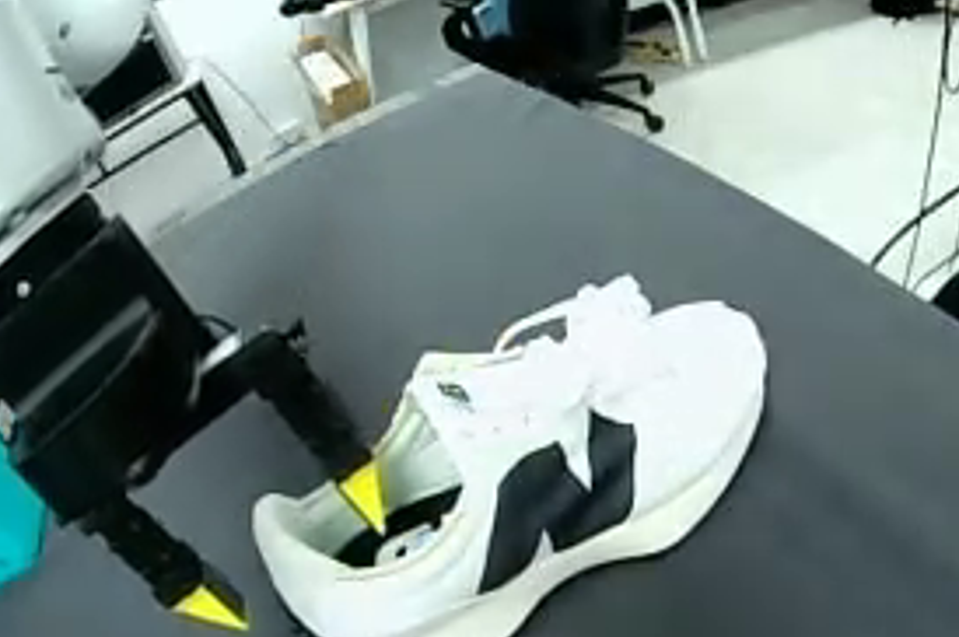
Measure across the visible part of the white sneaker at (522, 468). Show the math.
Real size ≈ 12.6 cm
Edges: (450, 353), (586, 570)
Size in the image = √((586 − 450)² + (570 − 353)²) = 256 px
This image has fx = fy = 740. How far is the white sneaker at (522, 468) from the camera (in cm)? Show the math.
Distance = focal length × real size / size in the image = 740 × 12.6 / 256 = 36.4 cm
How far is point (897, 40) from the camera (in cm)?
270.0
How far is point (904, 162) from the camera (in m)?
1.977
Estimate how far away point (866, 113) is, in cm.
226.3
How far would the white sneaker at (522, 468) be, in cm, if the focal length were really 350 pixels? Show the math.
Distance = focal length × real size / size in the image = 350 × 12.6 / 256 = 17.2 cm
